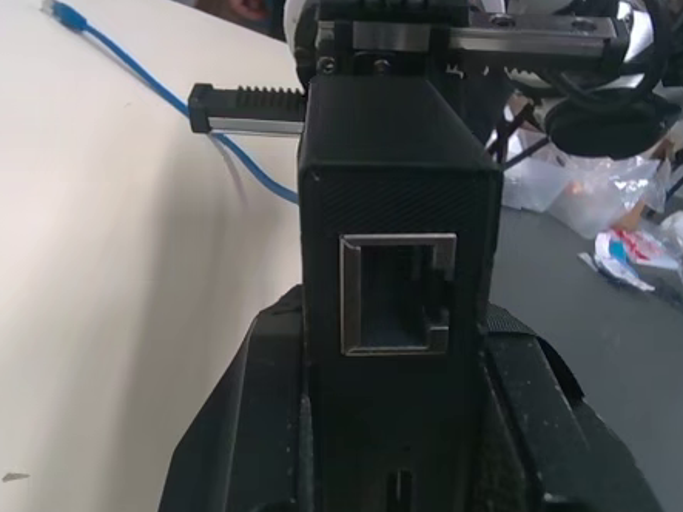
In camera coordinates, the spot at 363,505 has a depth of eight centimetres.
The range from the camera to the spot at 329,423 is seven centimetres.
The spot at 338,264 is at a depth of seven centimetres.
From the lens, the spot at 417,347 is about seven centimetres away.
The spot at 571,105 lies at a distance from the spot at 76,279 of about twenty-one centimetres.
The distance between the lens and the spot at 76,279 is twenty-four centimetres.
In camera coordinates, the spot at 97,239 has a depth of twenty-six centimetres.
